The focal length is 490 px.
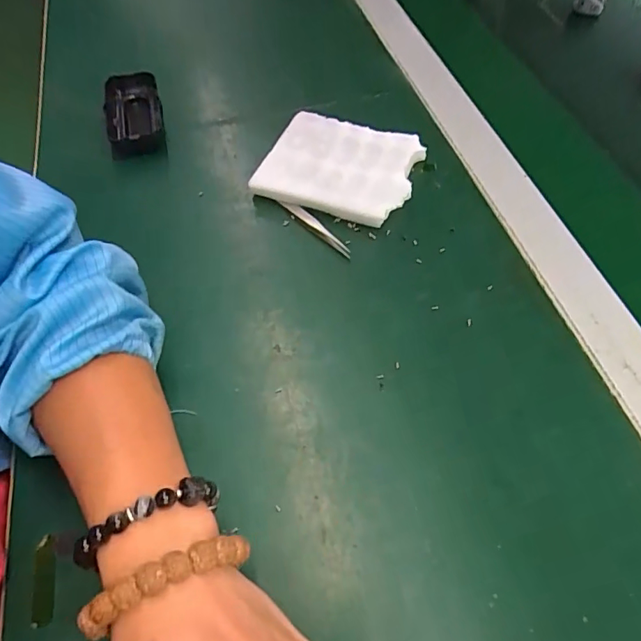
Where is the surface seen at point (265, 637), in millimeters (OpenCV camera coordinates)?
(-23, 136, 210)

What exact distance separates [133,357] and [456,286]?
0.806 feet

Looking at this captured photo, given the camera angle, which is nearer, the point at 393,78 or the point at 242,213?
the point at 242,213

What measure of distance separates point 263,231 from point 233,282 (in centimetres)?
5.2

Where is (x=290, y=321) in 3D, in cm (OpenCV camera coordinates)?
(-2.3, 0.1, 37.5)

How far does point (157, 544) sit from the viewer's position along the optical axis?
0.752 ft

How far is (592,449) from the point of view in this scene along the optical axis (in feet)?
1.02

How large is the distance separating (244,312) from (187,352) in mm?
52

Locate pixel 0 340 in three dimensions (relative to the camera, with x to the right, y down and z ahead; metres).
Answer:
(-0.174, 0.011, 0.267)

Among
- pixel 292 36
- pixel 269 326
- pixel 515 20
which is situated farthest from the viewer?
pixel 515 20

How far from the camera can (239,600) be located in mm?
219

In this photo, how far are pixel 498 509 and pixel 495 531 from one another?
1.3 cm

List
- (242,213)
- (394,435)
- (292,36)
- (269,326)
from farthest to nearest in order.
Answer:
(292,36) > (242,213) > (269,326) > (394,435)

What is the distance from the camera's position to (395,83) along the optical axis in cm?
51.9

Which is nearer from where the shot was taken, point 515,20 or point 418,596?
point 418,596

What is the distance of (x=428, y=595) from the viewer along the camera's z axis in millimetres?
273

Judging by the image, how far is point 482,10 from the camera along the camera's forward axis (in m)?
0.93

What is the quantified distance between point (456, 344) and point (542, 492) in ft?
0.37

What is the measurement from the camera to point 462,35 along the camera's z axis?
100.4cm

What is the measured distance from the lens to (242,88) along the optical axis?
2.558 feet

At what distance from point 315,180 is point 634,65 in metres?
0.41

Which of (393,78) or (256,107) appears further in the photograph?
(256,107)

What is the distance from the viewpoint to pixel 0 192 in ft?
0.83
